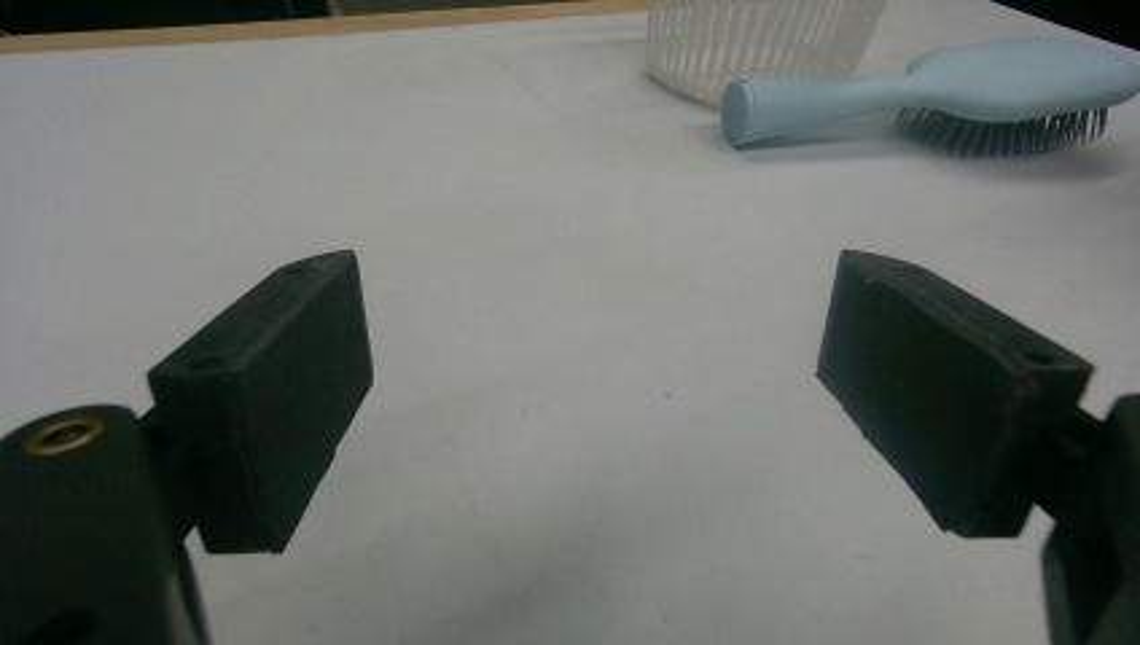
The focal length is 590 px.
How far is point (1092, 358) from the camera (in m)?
0.203
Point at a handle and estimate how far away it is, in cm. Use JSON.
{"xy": [772, 108], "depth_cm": 27.7}
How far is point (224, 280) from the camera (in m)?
0.184
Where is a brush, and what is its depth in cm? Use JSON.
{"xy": [1012, 98], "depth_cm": 28.6}
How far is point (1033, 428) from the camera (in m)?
0.064
